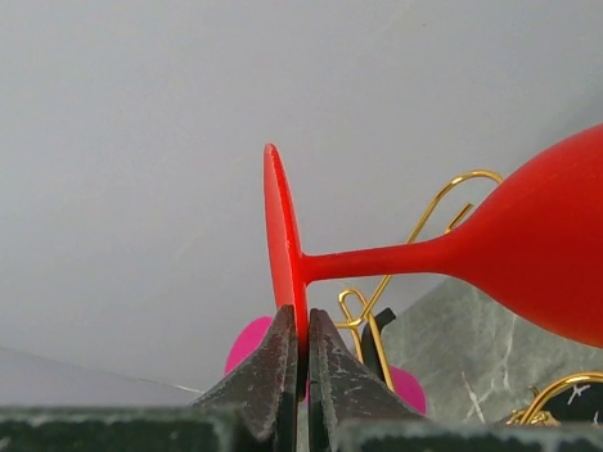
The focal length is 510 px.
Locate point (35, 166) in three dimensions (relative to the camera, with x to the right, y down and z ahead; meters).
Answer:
(-0.225, -0.050, 0.430)

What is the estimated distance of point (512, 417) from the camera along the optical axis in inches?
19.29

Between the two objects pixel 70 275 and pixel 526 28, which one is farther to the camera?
pixel 70 275

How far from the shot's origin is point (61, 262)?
0.50 m

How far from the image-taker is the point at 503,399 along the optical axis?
1.690ft

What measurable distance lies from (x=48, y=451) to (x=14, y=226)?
497 millimetres

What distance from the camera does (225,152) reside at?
0.46 metres

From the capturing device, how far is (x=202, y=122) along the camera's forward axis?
1.420 ft

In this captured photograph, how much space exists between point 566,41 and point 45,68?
1.400ft

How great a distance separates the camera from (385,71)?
43.2 centimetres

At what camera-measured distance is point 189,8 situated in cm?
37.0

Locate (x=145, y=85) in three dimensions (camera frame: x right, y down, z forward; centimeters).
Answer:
(-12.1, -11.0, 40.1)

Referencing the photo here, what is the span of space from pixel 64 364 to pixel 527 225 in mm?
596

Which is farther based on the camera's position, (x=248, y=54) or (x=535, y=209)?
(x=248, y=54)

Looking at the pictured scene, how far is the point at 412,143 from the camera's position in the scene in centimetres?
48.9

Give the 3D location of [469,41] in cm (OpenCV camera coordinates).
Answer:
(14.1, -15.4, 42.6)

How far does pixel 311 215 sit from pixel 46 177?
0.816ft

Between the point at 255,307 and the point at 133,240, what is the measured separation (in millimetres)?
176

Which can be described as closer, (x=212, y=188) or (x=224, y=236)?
(x=212, y=188)

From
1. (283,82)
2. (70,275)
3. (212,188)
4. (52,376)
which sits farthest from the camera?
(52,376)

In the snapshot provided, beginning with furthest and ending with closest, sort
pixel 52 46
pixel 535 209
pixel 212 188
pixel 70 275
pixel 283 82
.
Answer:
pixel 70 275 → pixel 212 188 → pixel 283 82 → pixel 52 46 → pixel 535 209

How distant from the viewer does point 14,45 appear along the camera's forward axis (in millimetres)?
366

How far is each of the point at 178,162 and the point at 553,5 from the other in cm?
34.2
